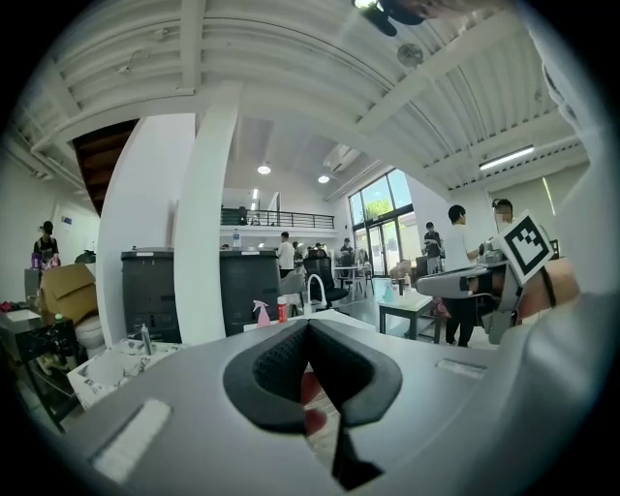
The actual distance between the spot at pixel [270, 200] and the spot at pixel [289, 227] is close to 1.5 m.
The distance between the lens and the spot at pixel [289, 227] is 6.5 m.
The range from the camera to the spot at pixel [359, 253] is 5.6 m.
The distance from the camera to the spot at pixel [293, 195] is 6.7 m.
